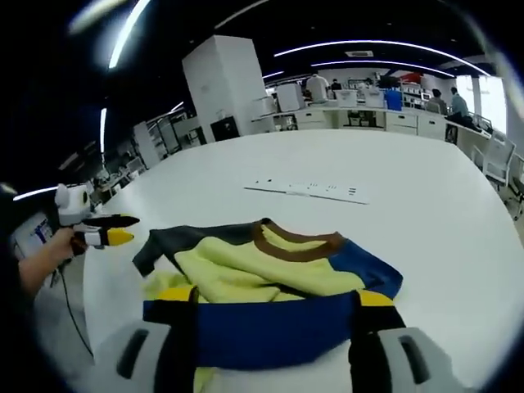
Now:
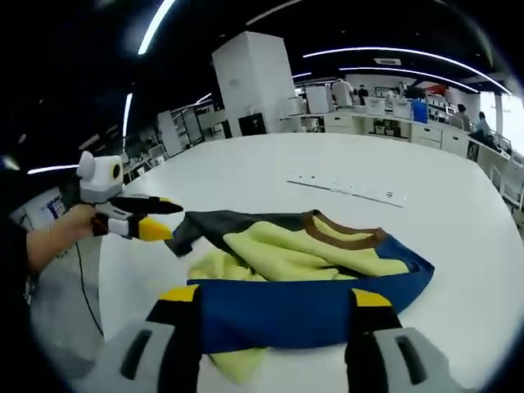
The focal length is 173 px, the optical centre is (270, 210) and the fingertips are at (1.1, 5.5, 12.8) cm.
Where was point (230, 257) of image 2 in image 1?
[180, 276]
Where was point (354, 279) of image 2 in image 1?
[300, 299]
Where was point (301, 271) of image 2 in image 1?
[238, 290]
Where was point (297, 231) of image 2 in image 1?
[242, 244]
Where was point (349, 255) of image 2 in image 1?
[295, 270]
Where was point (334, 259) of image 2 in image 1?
[273, 277]
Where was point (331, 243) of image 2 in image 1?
[277, 256]
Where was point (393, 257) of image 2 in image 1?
[348, 269]
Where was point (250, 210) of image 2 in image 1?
[207, 224]
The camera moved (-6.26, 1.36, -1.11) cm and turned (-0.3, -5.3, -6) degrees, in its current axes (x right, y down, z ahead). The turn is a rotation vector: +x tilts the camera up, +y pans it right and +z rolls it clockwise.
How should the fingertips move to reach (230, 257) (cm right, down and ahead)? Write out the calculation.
In image 1: (180, 276)
Lens distortion: too large to triangulate
Depth ≈ 23.5 cm
Right of the camera ≈ -5.7 cm
Down from the camera ≈ 6.7 cm
Offset = (right, down, depth) - fingertips = (-5.7, 6.7, 23.5) - (1.1, 5.5, 12.8) = (-6.8, 1.2, 10.7) cm
Between the fingers? no
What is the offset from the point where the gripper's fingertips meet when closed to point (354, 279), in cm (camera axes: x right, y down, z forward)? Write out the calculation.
In image 1: (300, 299)
Lens distortion: too large to triangulate
Depth ≈ 15.6 cm
Right of the camera ≈ 8.8 cm
Down from the camera ≈ 7.3 cm
Offset = (right, down, depth) - fingertips = (8.8, 7.3, 15.6) - (1.1, 5.5, 12.8) = (7.7, 1.8, 2.8) cm
Between the fingers? no
